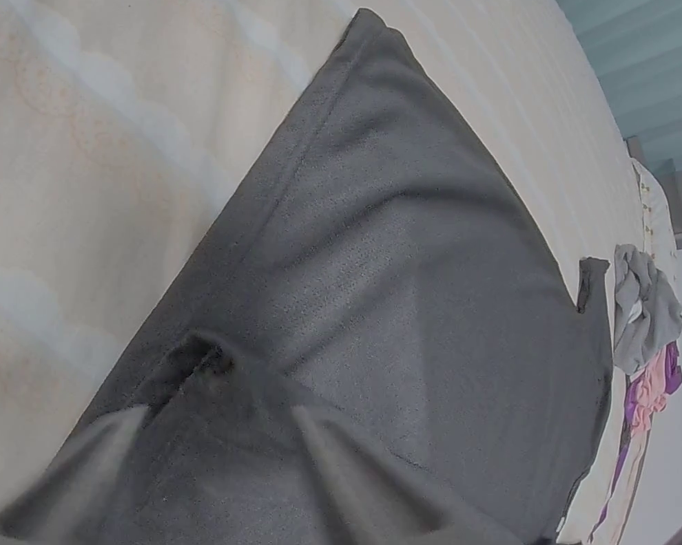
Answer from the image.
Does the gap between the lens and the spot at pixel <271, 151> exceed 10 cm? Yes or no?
Yes.
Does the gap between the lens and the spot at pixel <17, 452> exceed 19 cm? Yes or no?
No.
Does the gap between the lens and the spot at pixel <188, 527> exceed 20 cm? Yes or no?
No.
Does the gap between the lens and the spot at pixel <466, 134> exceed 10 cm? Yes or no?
Yes.
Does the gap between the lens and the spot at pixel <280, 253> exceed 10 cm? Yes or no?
Yes.
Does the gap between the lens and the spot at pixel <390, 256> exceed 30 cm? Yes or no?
No.
